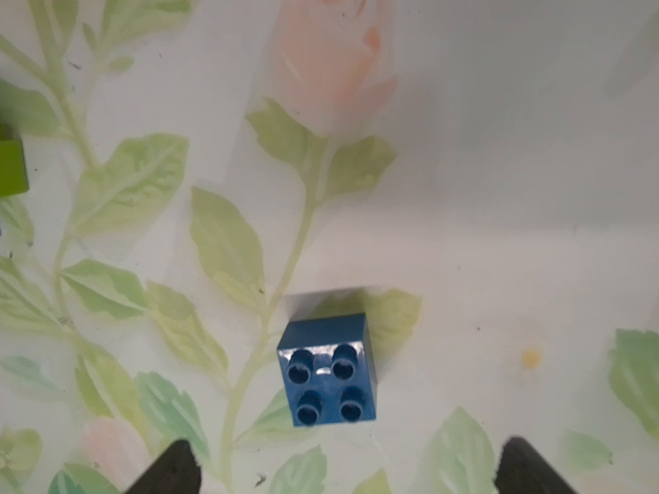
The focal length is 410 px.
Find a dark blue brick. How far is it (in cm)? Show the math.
Position in the image: (329, 376)
Edge pixels: (282, 374), (373, 366)
Size in pixels = sqrt((373 - 282)**2 + (374 - 366)**2) = 91 px
True size ~ 3.3 cm
Depth = focal length * true size / size in pixels = 410 * 3.3 / 91 = 14.9 cm
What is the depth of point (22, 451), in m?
0.198
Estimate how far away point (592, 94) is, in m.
0.134
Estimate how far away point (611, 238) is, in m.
0.145
